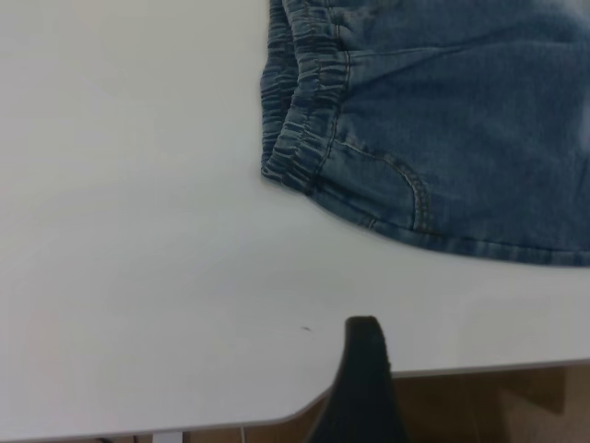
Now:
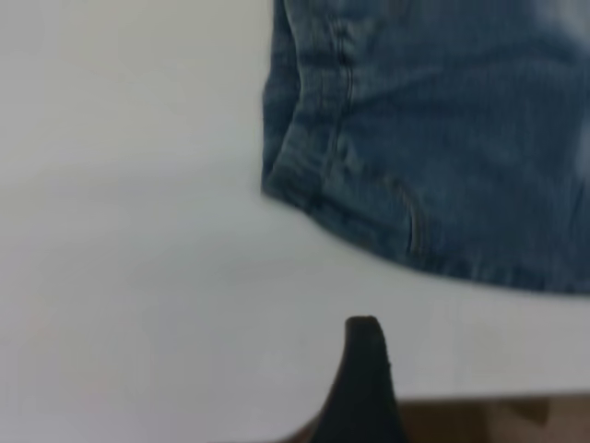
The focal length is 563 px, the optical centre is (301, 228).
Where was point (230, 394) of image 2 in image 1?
[234, 374]
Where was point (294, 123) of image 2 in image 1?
[293, 107]
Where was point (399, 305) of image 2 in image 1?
[404, 283]
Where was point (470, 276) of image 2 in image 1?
[475, 251]
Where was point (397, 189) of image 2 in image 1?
[399, 168]
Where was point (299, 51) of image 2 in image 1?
[296, 38]
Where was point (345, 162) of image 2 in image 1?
[345, 144]
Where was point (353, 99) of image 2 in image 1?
[351, 82]
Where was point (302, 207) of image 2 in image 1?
[303, 189]
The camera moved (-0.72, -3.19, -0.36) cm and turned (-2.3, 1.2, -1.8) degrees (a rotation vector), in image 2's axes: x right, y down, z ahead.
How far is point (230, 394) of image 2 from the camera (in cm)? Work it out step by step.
Match in image 1: (234, 374)
Lens distortion: small
Without the rotation = (234, 374) rotated by (2.3, -1.2, 1.8) degrees = (219, 348)
Shift in y = 348 - 394 = -46 px
Pixels from centre = 348 - 228 = 120 px
Depth = (focal length · move down - pixels from centre · move ahead) / shift = (563 · (-3.19) - 120 · (-0.36)) / (-46) = (-1795.97 - (-43.2)) / (-46) = -1752.77 / (-46) = 38.1 cm
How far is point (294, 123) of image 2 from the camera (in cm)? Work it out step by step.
Match in image 1: (293, 107)
Lens distortion: small
Without the rotation = (293, 107) rotated by (2.3, -1.2, 1.8) degrees = (285, 83)
Shift in y = 83 - 123 = -40 px
Pixels from centre = 83 - 228 = -145 px
Depth = (focal length · move down - pixels from centre · move ahead) / shift = (563 · (-3.19) - (-145) · (-0.36)) / (-40) = (-1795.97 - 52.2) / (-40) = -1848.17 / (-40) = 46.2 cm
